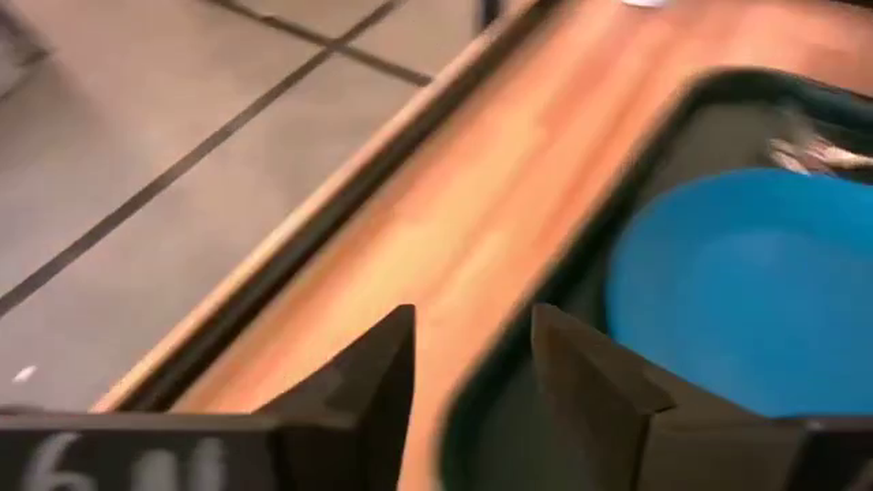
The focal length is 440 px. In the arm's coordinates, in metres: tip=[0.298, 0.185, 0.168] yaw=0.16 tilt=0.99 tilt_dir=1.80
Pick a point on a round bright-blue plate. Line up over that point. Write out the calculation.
Round bright-blue plate: at (741, 280)
Where the gripper would land: (489, 467)
Gap right in the picture ~ 0.178 m
Gap up in the picture ~ 0.111 m
Picture right, in the arm's axes = (cos(yaw), sin(yaw)) = (cos(0.16), sin(0.16)) = (0.987, 0.159)
Picture up, in the arm's axes = (-sin(yaw), cos(yaw)) = (-0.159, 0.987)
Move = gap right * picture right + gap up * picture up = 0.178 * (0.987, 0.159) + 0.111 * (-0.159, 0.987) = (0.158, 0.138) m
Target = tip + move = (0.298, 0.185) + (0.158, 0.138) = (0.456, 0.323) m
Distance to move = sqrt(0.158**2 + 0.138**2) = 0.210 m
Lined up before the move (within 0.02 m)? 0.210 >= 0.02, so no
